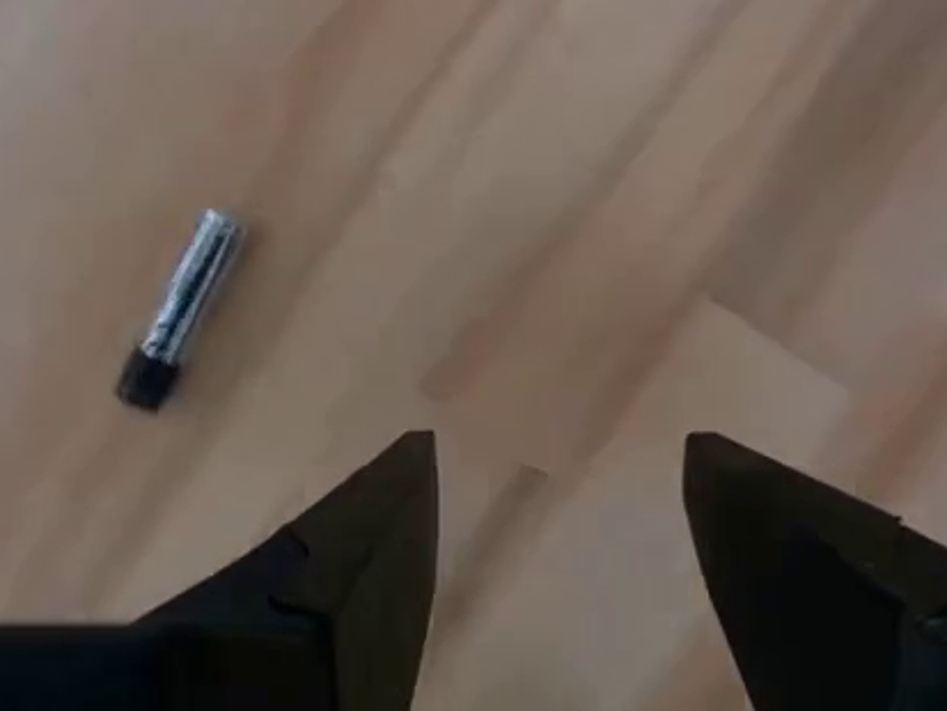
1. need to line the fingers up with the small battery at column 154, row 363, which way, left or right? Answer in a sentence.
For alignment with the small battery at column 154, row 363, the direction of travel is left.
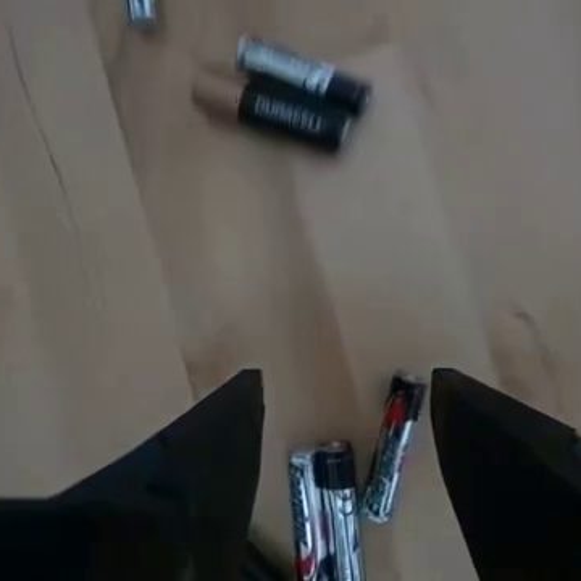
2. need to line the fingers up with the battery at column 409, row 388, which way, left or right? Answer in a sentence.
For alignment with the battery at column 409, row 388, the direction of travel is right.
